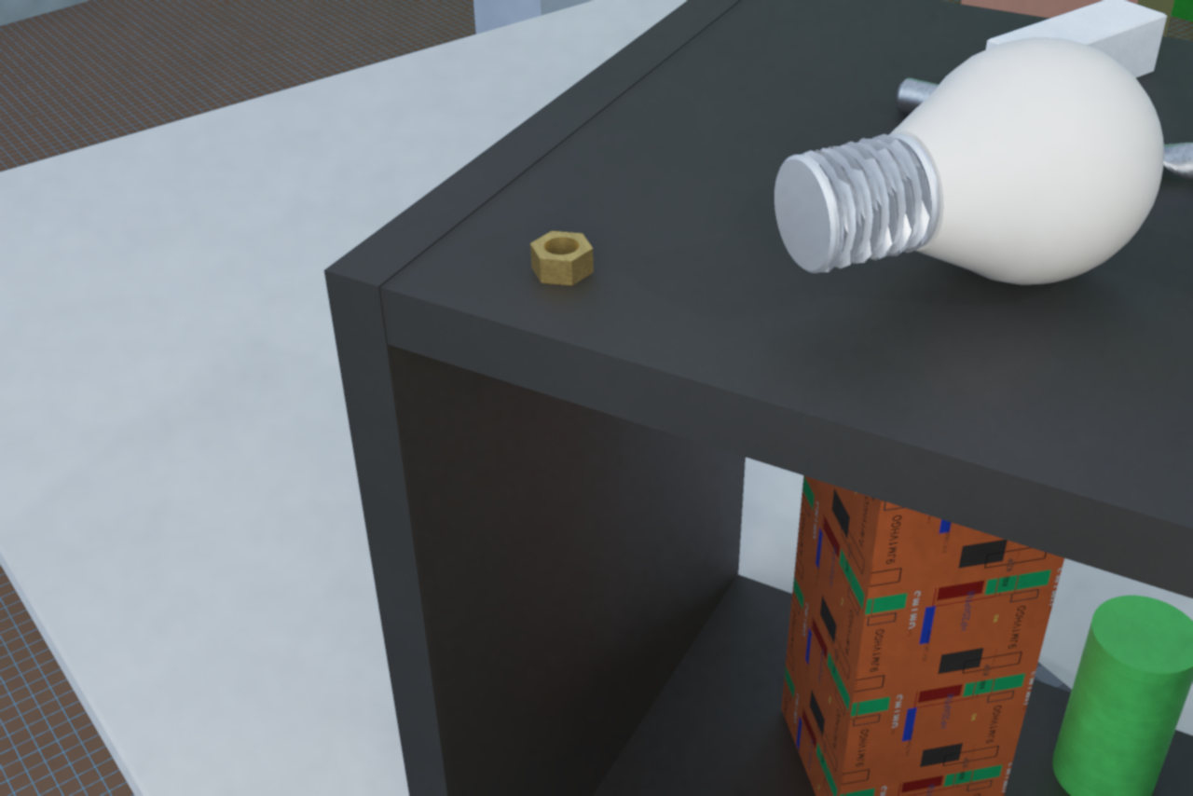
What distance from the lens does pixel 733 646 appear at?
613 mm

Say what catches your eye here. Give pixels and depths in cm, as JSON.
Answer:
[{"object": "bulb", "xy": [989, 171], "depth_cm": 27.4}, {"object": "cylinder", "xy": [1125, 698], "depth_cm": 50.2}]

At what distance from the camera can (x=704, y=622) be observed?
0.622 metres

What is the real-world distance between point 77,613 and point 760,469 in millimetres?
360

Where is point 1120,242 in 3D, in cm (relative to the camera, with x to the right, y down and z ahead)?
(11.2, -3.3, 28.7)

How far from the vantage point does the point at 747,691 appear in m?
0.592

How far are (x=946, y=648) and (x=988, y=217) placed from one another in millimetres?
237

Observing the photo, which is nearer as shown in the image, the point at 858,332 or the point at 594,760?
the point at 858,332

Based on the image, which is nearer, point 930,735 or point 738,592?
point 930,735

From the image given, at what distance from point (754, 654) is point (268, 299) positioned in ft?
1.449

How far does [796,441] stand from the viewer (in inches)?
10.85

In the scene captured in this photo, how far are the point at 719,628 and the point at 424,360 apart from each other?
32.2 cm

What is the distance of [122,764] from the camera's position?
59.9 cm

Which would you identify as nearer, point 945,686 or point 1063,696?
point 945,686

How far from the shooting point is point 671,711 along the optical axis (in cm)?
58.4

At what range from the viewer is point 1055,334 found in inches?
11.48

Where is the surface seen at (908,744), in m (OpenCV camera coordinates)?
(0.116, 0.129, 0.503)

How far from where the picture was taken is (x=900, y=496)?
270 mm
